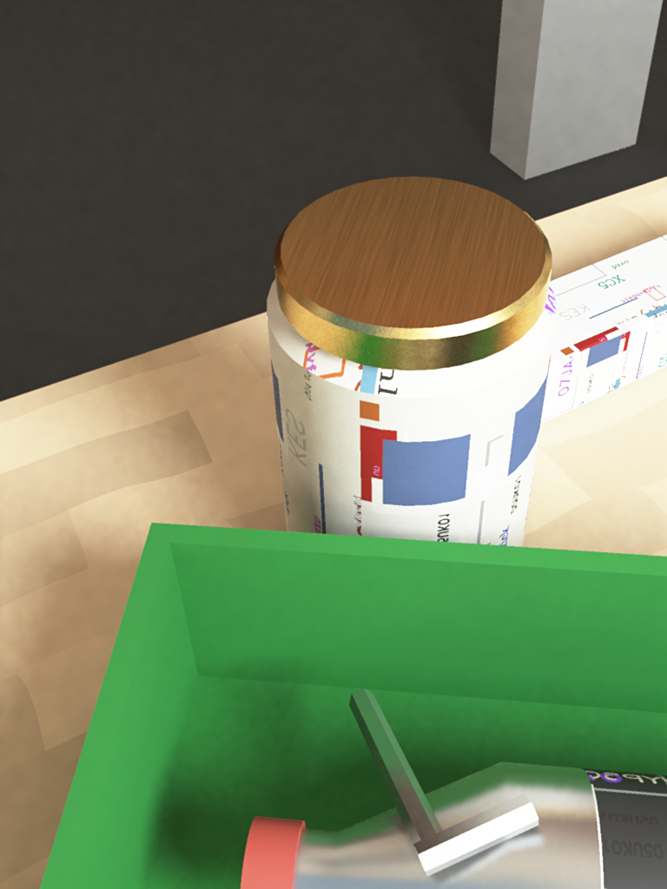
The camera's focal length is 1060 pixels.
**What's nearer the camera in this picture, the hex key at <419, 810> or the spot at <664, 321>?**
Out of the hex key at <419, 810> and the spot at <664, 321>, closest to the camera is the hex key at <419, 810>.

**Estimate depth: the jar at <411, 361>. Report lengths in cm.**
The range from the camera to the jar at <411, 361> is 28.9 centimetres.

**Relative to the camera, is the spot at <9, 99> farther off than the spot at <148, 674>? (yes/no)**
Yes

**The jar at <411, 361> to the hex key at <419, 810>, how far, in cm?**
From the jar at <411, 361> to the hex key at <419, 810> it is 11.6 centimetres.

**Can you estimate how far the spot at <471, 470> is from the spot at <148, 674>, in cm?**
The spot at <148, 674> and the spot at <471, 470> sit about 11.2 centimetres from each other.

